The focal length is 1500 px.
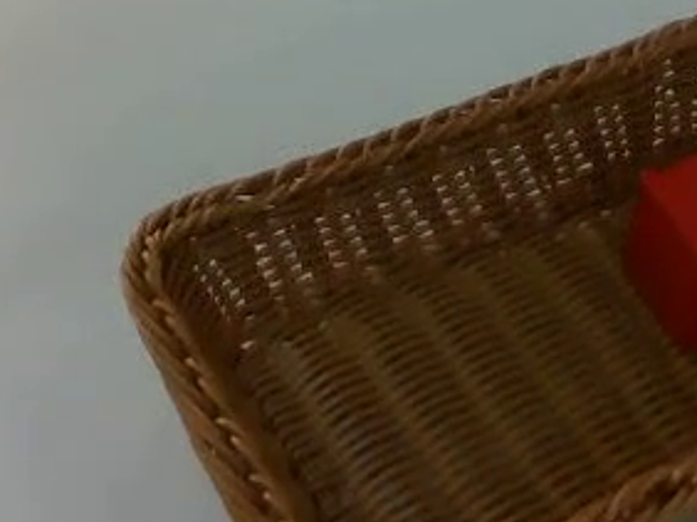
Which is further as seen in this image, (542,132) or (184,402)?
(542,132)

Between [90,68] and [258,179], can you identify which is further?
[90,68]

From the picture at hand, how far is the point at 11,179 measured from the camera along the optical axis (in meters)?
0.651

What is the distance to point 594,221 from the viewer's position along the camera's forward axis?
0.603 m

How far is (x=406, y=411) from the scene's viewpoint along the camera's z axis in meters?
0.542

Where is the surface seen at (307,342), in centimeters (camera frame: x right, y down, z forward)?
(-1.5, 3.1, 56.7)

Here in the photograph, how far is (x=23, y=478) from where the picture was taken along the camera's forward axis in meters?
0.546

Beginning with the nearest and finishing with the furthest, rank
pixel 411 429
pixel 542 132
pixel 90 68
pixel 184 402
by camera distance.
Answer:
pixel 184 402, pixel 411 429, pixel 542 132, pixel 90 68

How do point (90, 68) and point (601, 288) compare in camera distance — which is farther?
point (90, 68)

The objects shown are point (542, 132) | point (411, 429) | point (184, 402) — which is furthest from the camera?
point (542, 132)

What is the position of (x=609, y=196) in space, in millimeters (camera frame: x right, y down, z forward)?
(106, -26, 610)

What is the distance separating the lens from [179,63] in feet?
2.296

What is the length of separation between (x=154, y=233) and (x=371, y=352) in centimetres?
9.3

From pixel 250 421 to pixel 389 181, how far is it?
105 mm

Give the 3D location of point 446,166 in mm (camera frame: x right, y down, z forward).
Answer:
(37, -36, 571)

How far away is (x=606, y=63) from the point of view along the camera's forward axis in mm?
587

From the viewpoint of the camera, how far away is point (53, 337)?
23.23 inches

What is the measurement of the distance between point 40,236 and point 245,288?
4.43 inches

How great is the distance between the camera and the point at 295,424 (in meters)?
0.540

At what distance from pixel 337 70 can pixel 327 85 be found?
0.011m

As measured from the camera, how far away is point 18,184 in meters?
0.648

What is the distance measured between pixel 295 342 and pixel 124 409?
0.067 meters

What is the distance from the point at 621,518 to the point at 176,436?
0.177 metres
